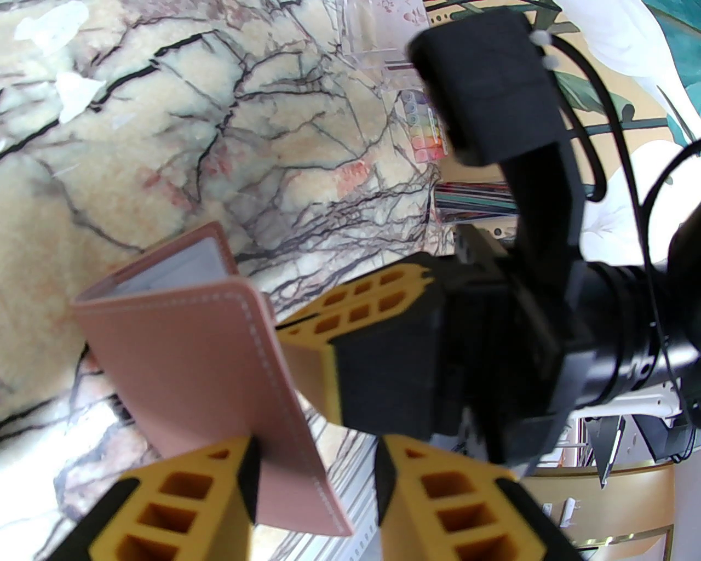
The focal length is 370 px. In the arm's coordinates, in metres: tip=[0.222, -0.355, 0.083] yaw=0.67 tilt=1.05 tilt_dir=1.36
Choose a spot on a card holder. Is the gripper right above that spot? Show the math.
Card holder: at (181, 332)
Spot straight below the gripper: (298, 438)
Gap right in the image ≈ -0.026 m
Gap up in the image ≈ 0.030 m
Image right, in the arm's axes = (cos(yaw), sin(yaw)) = (cos(0.67), sin(0.67)) = (0.784, 0.621)
Image up, in the arm's axes = (-sin(yaw), cos(yaw)) = (-0.621, 0.784)
Move = gap right × image right + gap up × image up = -0.026 × (0.784, 0.621) + 0.030 × (-0.621, 0.784) = (-0.039, 0.007) m
New position = tip + move = (0.222, -0.355) + (-0.039, 0.007) = (0.183, -0.348) m
Length of the move = √((-0.039)² + 0.007²) = 0.040 m
Lined up (within 0.02 m)? 0.040 ≥ 0.02, so no
